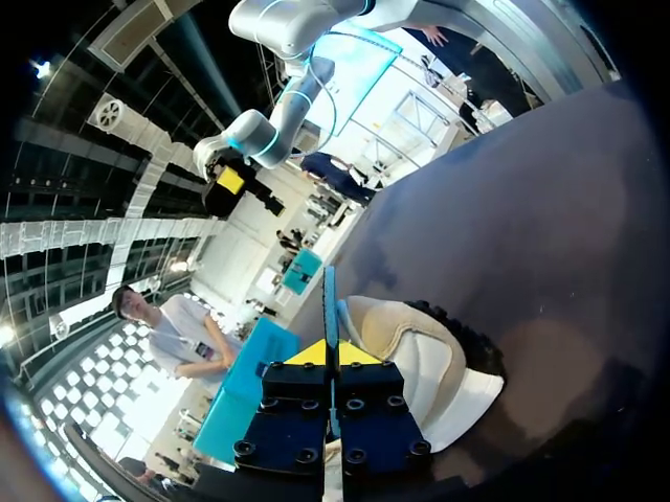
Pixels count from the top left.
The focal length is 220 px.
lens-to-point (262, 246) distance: 6.52m
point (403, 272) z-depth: 0.34m
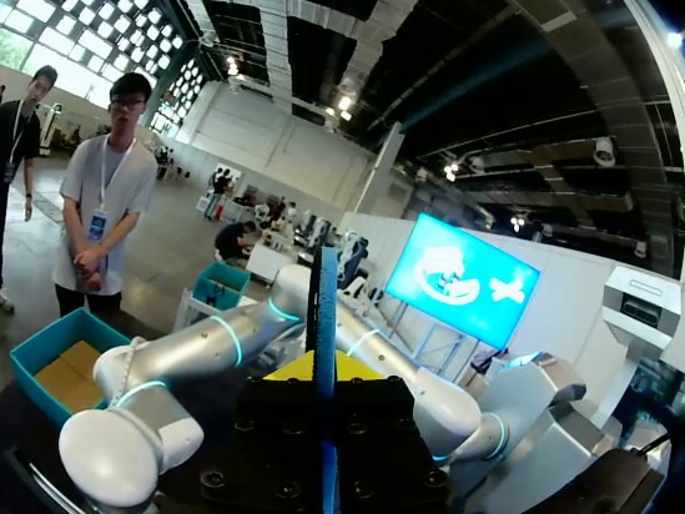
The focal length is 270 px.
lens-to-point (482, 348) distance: 2.67m
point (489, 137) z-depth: 4.70m
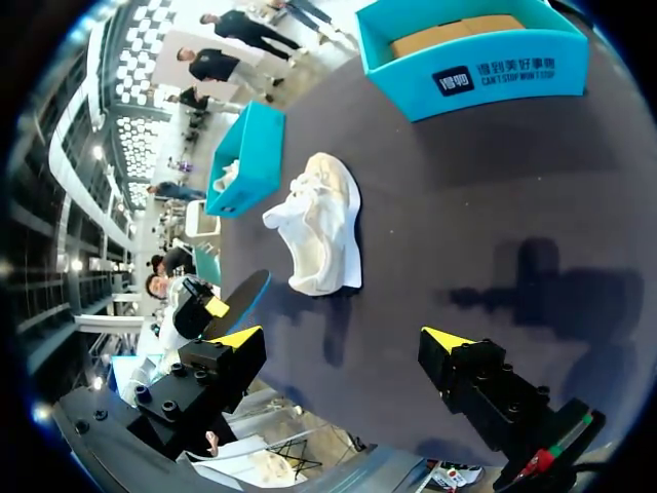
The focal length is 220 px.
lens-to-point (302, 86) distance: 2.03m
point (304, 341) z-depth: 0.49m
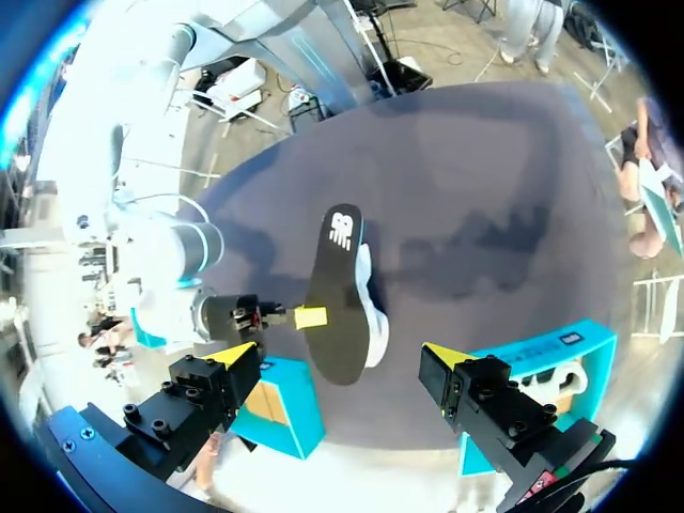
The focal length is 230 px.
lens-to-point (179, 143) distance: 2.15m
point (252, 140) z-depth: 1.66m
